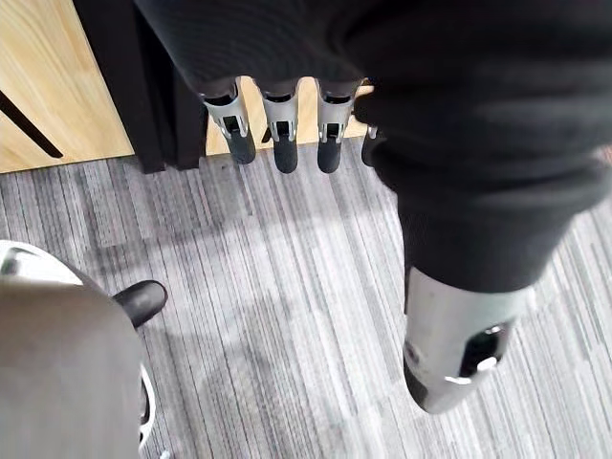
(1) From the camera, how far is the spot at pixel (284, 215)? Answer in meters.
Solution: Looks like 0.680 m.
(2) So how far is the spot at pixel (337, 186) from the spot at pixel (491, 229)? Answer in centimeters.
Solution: Close to 68.2 cm.
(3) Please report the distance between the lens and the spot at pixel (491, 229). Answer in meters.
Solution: 0.067 m or so.
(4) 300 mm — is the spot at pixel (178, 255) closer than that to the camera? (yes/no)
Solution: no
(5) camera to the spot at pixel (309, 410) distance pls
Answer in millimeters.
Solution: I'd estimate 626 mm.
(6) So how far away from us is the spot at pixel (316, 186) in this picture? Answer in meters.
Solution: Close to 0.718 m.
